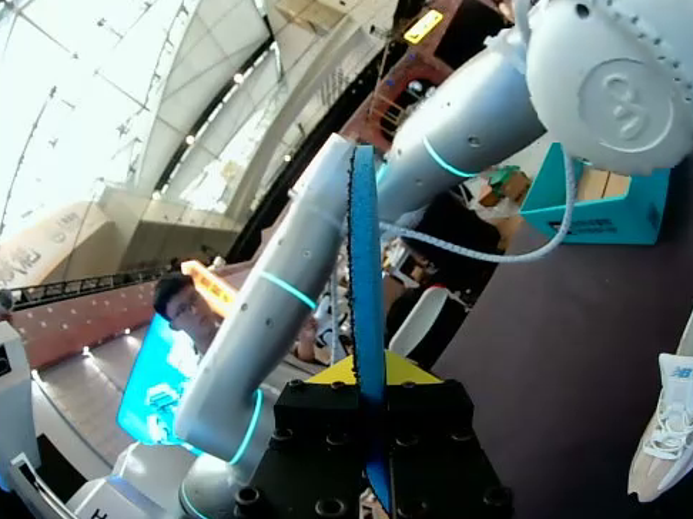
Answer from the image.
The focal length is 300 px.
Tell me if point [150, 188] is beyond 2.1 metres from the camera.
yes
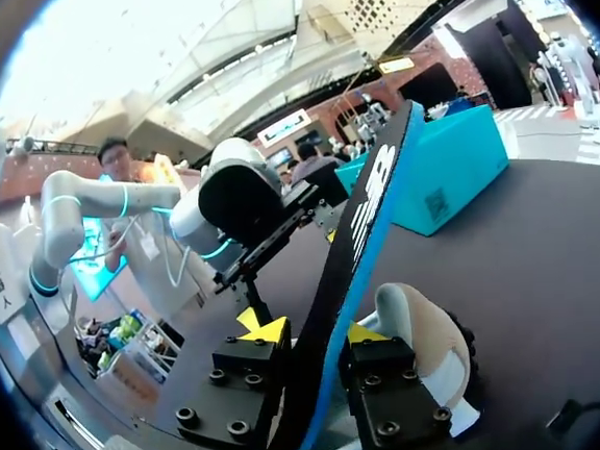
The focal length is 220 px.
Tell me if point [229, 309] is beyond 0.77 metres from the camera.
no
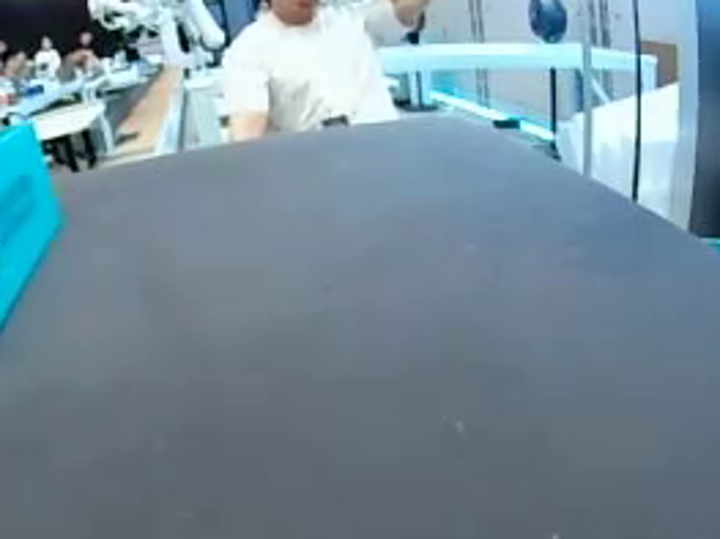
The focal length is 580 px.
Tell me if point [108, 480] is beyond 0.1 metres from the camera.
yes
